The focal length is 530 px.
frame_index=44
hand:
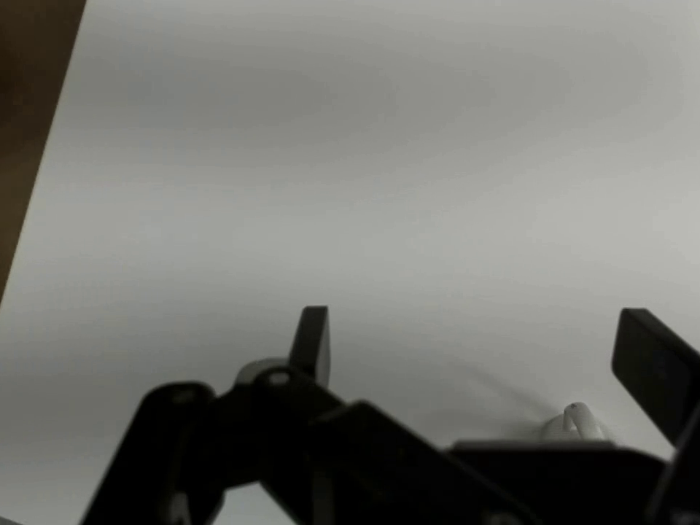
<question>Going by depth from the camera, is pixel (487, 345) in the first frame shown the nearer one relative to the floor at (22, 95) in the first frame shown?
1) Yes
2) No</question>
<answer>1)</answer>
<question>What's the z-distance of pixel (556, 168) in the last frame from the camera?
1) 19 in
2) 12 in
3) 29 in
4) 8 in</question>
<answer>1)</answer>
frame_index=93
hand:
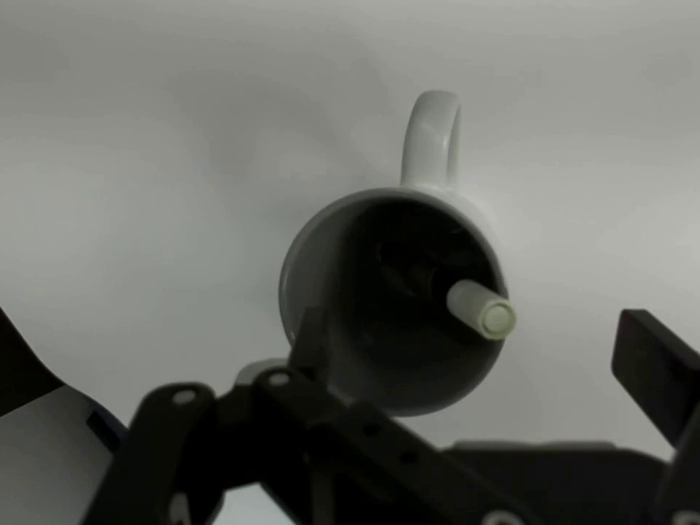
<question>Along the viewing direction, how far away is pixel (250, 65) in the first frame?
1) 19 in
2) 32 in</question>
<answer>1)</answer>
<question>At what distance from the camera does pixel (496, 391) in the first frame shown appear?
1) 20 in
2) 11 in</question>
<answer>1)</answer>
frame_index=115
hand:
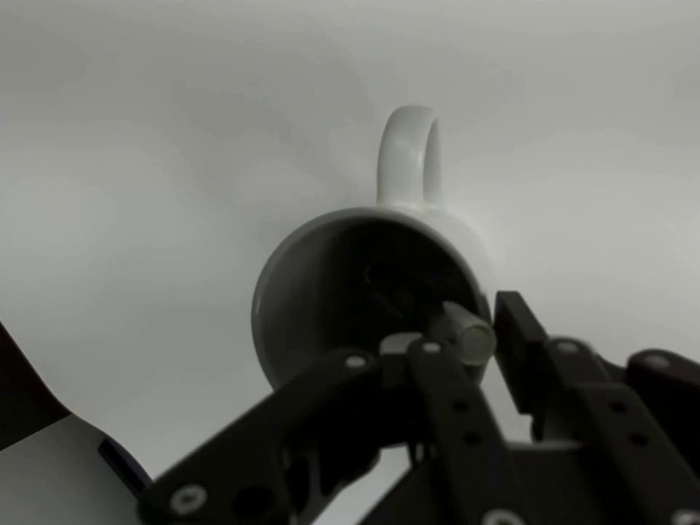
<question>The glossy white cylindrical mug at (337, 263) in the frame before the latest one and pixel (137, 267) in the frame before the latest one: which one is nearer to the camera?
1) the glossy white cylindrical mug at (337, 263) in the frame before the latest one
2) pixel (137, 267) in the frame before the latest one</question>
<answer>1)</answer>
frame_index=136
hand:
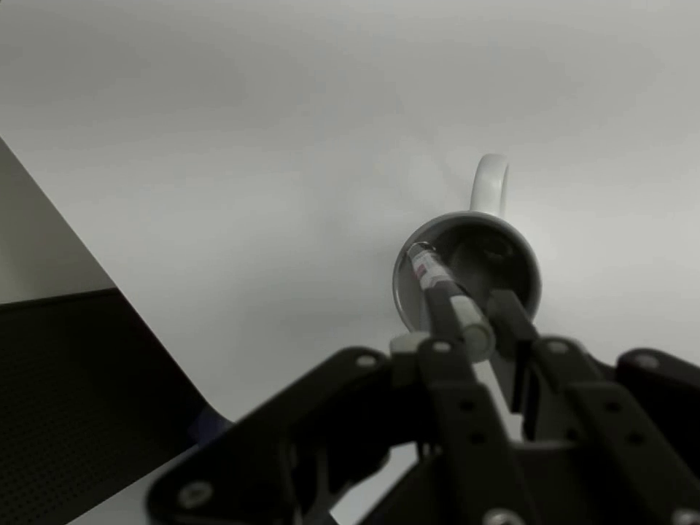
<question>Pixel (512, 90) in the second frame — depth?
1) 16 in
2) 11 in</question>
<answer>2)</answer>
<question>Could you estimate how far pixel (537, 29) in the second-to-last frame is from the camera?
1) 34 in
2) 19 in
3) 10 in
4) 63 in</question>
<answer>3)</answer>
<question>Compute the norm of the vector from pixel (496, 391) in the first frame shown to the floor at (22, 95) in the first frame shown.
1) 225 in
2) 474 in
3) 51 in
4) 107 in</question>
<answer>3)</answer>
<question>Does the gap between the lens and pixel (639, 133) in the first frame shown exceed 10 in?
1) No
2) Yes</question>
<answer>2)</answer>
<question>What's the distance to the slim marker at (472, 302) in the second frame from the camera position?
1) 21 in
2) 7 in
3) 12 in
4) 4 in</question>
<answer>2)</answer>
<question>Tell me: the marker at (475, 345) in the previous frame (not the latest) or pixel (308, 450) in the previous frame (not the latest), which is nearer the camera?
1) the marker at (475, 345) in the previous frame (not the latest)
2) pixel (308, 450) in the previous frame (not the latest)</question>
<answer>2)</answer>
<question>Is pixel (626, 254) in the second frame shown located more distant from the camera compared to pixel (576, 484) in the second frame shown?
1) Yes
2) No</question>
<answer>1)</answer>
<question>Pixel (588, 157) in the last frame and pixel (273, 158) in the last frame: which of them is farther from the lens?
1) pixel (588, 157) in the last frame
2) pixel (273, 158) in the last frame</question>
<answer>2)</answer>
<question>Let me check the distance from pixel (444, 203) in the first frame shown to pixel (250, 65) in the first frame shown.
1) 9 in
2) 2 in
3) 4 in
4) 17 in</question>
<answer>1)</answer>
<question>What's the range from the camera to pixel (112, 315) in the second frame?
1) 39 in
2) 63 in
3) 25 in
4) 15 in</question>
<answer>4)</answer>
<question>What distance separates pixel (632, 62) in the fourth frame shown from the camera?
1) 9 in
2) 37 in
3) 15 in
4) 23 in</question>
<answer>3)</answer>
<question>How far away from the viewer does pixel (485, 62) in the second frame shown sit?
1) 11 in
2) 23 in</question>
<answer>1)</answer>
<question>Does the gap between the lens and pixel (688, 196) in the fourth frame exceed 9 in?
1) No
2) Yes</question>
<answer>2)</answer>
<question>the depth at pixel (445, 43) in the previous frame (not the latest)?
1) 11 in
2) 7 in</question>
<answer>1)</answer>
